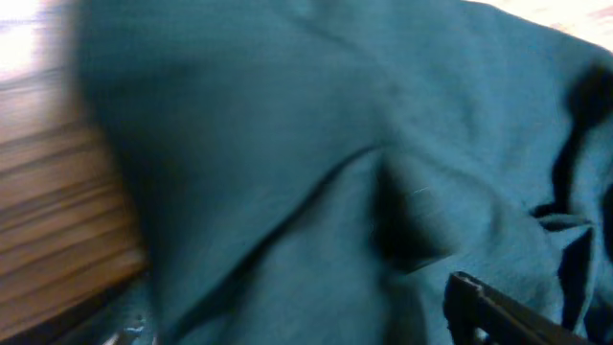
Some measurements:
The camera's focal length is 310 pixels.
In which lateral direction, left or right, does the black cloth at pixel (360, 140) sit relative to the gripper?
right
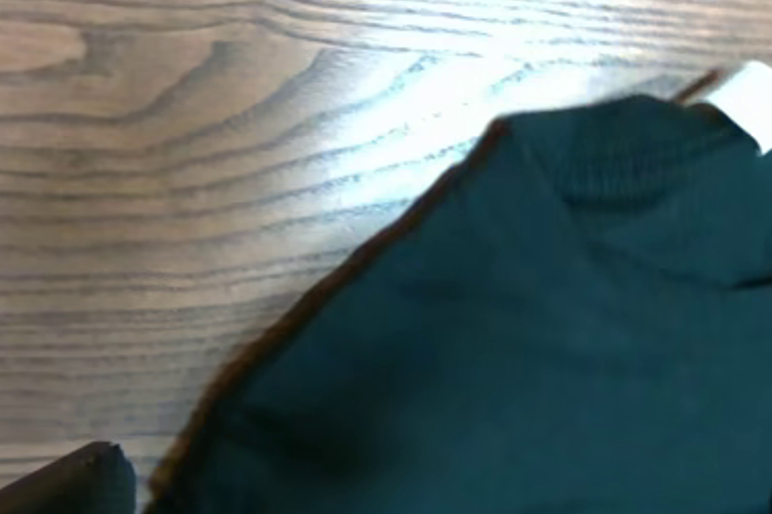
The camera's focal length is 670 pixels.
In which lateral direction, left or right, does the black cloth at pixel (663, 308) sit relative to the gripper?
right
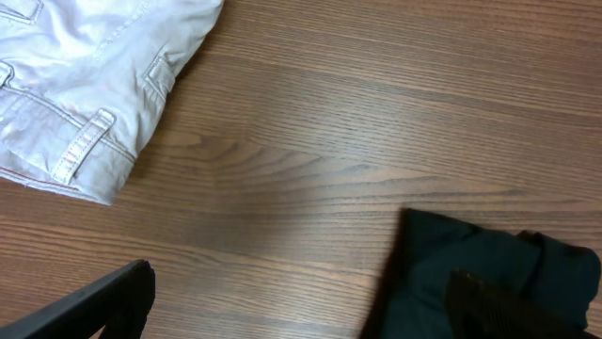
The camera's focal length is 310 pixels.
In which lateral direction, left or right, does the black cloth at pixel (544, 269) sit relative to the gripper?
right
